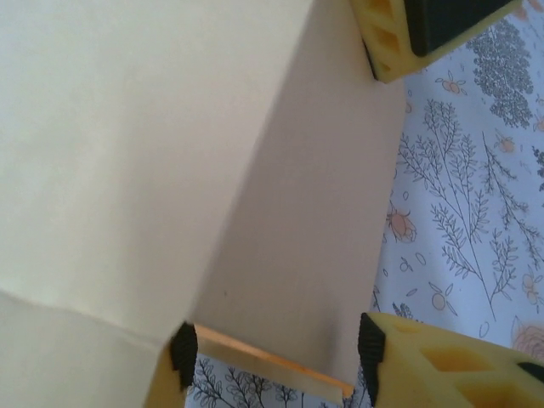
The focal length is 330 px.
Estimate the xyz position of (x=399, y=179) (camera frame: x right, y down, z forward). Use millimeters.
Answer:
(80, -15, 211)

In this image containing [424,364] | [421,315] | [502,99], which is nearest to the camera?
[424,364]

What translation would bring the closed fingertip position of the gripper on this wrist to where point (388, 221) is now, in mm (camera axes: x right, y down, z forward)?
(67, -25, 105)

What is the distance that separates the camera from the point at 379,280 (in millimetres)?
183

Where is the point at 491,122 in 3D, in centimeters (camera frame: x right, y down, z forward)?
(17.2, -6.4, 26.0)

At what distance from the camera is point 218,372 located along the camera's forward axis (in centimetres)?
14.3

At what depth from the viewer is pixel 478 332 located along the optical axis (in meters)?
0.19

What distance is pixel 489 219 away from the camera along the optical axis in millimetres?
224

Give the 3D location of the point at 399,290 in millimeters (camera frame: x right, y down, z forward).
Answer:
(70, 48, 185)

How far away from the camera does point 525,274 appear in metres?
0.22

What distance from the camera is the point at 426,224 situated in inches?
8.09

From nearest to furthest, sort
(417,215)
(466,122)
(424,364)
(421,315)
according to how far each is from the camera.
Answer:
(424,364), (421,315), (417,215), (466,122)

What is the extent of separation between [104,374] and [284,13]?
3.61 inches

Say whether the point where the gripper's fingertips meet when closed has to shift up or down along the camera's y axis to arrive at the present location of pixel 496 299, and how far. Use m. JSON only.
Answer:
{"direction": "down", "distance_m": 0.024}

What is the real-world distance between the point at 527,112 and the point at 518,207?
3.93 inches

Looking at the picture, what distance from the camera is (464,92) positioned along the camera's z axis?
26.2cm

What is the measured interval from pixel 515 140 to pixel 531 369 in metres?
0.26

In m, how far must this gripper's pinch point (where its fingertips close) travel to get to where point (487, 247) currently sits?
0.18

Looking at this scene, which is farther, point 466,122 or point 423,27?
point 466,122

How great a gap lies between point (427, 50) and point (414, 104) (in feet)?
0.58

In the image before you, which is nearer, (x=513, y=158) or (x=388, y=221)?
(x=388, y=221)

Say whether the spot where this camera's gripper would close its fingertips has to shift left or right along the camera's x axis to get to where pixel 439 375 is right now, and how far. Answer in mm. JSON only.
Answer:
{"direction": "right", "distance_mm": 29}

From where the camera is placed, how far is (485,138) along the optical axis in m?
0.25

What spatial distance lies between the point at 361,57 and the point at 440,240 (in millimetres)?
137

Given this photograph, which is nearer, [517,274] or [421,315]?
[421,315]

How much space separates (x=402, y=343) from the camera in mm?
71

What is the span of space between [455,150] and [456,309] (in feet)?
0.37
